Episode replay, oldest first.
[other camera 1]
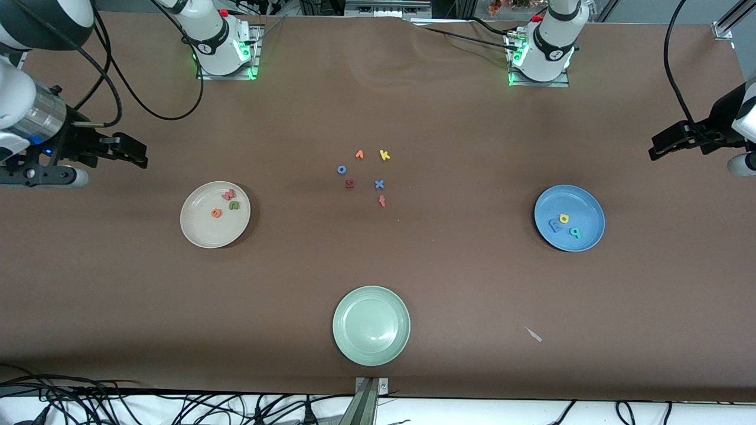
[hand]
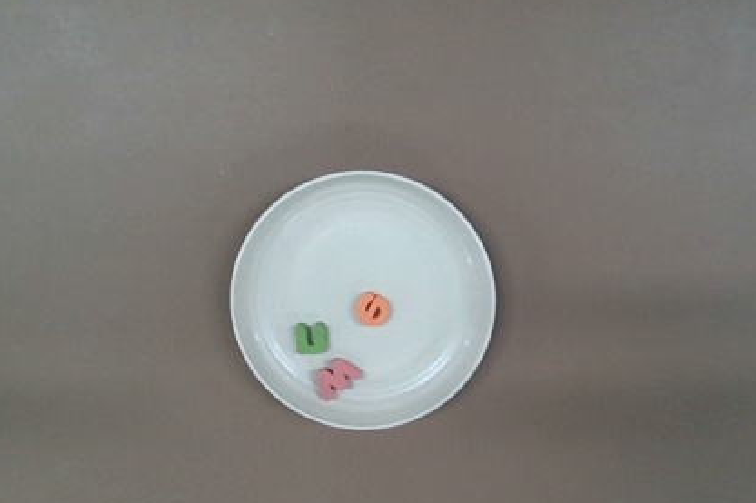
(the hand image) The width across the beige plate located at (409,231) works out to 200mm.
